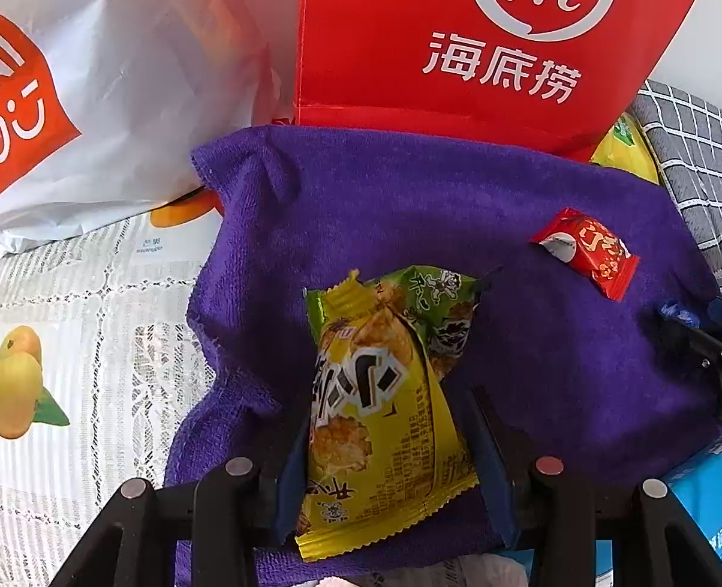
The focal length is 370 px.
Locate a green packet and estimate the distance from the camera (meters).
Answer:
[447,305], 0.129 meters

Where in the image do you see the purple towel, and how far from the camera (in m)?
(400, 197), 0.213 m

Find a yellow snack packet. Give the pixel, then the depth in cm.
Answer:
(375, 413), 9.2 cm

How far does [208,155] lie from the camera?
0.17 m

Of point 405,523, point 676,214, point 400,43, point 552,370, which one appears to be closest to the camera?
point 405,523

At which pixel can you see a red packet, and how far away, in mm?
(586, 251), 195 mm

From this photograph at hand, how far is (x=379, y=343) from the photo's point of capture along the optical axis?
0.311 feet

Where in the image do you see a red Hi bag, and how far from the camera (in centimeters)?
(489,4), 13.1 centimeters

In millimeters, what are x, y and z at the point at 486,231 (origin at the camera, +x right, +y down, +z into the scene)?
(76, -38, 213)

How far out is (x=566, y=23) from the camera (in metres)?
0.13

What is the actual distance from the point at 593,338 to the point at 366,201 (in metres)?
0.16

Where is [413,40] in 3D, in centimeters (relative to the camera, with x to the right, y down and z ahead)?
(2.3, -12.7, 15.3)

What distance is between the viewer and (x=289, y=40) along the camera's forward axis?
0.729 ft

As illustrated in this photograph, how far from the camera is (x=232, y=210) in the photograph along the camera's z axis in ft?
0.53

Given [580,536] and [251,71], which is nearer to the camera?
[580,536]

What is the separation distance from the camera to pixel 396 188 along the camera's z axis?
213mm

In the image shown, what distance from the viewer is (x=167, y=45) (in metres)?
0.12

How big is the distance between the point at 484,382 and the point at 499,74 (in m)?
0.17

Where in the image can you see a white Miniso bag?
(39,65)

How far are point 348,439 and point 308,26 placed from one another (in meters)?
0.17

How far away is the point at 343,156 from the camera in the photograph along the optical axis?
20.0cm

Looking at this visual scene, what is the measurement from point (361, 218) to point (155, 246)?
0.12m

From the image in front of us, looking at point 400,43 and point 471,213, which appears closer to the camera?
point 400,43
